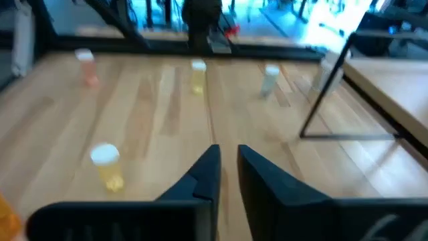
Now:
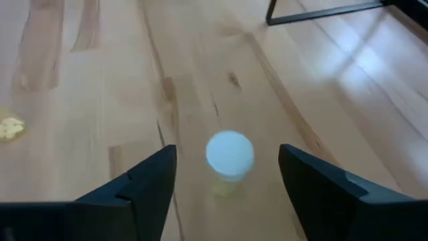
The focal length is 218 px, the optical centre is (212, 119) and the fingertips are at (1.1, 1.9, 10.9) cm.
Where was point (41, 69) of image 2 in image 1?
[138, 144]
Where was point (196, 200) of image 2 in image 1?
out of view
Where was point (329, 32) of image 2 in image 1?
[349, 153]
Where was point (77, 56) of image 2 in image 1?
[162, 138]
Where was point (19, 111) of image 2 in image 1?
[121, 171]
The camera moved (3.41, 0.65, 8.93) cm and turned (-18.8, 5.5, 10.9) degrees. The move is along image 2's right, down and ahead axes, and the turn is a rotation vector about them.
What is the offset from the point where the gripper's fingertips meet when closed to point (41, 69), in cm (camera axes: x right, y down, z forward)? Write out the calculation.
Same point in image 1: (138, 144)
Lens distortion: small
Corrected for the turn = (138, 144) rotated by (18.8, -5.5, -10.9) degrees = (113, 88)
Shift in x = 113 - 41 = 72 px
Pixels from centre = 113 - 212 = -99 px
Depth = (focal length × move right - pixels from centre × move ahead) / shift = (218 × 3.41 - (-99) × 8.93) / 72 = (743.38 - (-884.07)) / 72 = 1627.45 / 72 = 22.6 cm
Right of the camera ≈ -18.0 cm
Down from the camera ≈ -5.2 cm
From the fingertips = (right, down, depth) - fingertips = (-18.0, -5.2, 22.6) - (1.1, 1.9, 10.9) = (-19.1, -7.1, 11.7) cm
Between the fingers? no
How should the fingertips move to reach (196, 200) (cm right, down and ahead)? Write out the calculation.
Same point in image 1: out of view, so can't triangulate
Estimated depth ≈ 16.3 cm
Right of the camera = (x - centre x) × depth / focal length = (196 - 212) × 16.3 / 218 = -1.2 cm
Down from the camera = (y - centre y) × depth / focal length = (200 - 119) × 16.3 / 218 = 6.1 cm
From the fingertips = (right, down, depth) - fingertips = (-1.2, 6.1, 16.3) - (1.1, 1.9, 10.9) = (-2.3, 4.2, 5.4) cm
Between the fingers? no
